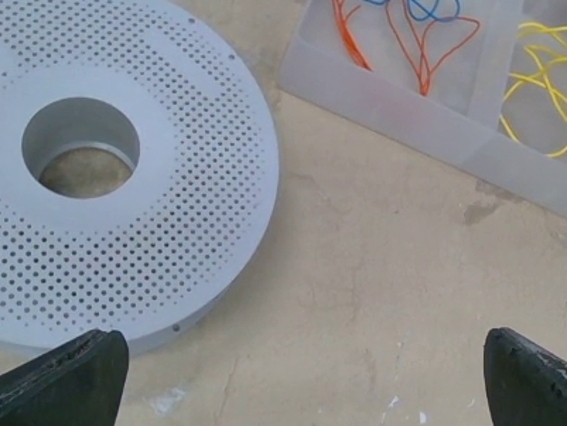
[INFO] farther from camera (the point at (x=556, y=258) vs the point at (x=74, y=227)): point at (x=556, y=258)
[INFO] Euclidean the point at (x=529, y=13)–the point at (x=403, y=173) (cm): 20.0
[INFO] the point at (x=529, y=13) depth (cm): 50.1
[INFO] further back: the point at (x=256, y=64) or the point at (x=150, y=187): point at (x=256, y=64)
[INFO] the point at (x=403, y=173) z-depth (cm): 42.7
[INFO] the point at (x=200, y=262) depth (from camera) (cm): 30.2
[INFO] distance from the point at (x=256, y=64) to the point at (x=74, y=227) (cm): 19.0
